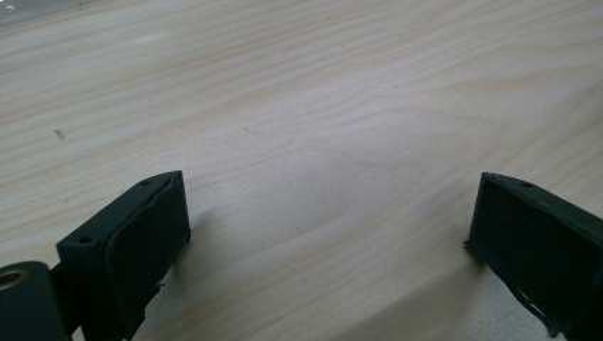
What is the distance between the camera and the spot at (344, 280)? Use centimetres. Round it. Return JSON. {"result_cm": 9}
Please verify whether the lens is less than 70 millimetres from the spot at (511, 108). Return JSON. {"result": false}
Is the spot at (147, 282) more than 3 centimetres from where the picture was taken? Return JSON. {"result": true}
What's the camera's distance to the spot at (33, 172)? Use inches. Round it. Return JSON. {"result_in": 4}
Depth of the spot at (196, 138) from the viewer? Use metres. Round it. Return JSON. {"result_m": 0.12}
